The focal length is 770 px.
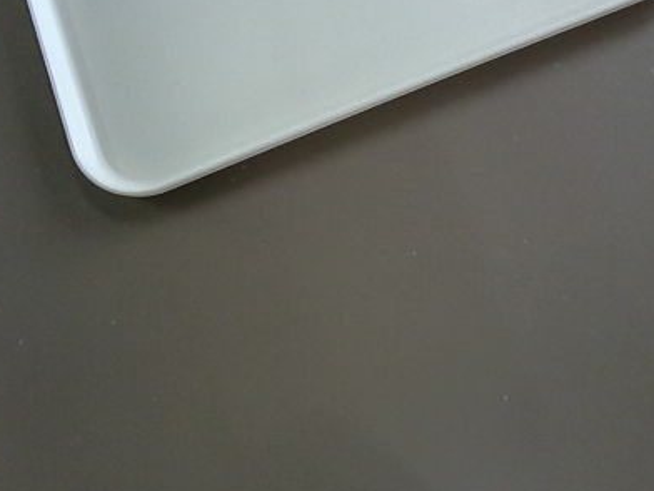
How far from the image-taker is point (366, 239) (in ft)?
1.093

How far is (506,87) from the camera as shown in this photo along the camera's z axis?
1.110ft

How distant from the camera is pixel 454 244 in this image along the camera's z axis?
0.328 metres

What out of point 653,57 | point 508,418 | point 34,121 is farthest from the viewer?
point 34,121

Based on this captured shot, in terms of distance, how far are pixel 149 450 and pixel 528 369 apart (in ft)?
0.529

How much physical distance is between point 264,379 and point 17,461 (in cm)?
11.5

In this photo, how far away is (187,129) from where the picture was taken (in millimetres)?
351

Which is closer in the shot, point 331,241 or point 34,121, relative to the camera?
point 331,241

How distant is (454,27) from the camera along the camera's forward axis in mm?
344

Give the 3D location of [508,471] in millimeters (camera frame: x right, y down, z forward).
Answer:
(71, 89, 308)

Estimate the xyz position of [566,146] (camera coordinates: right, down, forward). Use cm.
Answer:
(10.1, -4.2, 33.0)

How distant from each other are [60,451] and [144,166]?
0.131 m

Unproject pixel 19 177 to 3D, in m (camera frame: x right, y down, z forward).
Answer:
(-0.146, -0.032, 0.360)

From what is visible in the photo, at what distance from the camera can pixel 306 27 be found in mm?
354

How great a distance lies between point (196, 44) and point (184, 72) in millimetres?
15

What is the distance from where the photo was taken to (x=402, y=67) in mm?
343

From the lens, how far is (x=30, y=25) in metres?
0.375

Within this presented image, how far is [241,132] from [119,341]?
10.8cm

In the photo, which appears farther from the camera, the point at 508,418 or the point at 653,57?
the point at 653,57

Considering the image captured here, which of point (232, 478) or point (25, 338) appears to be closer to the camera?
point (232, 478)

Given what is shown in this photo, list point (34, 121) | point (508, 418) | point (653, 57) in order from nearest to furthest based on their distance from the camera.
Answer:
point (508, 418)
point (653, 57)
point (34, 121)

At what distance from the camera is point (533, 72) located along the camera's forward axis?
338 millimetres

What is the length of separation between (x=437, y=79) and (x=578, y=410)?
0.488 ft
